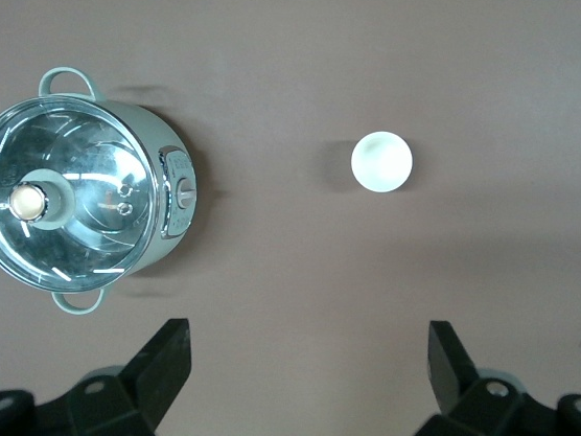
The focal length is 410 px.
Question: If the photo were rotated 180 degrees, which side would the white cup end up on, left or right?
Answer: Left.

Question: Which vertical rule-of-thirds line is the pot near (97, 180) nearer to: right or left?
Answer: Left.

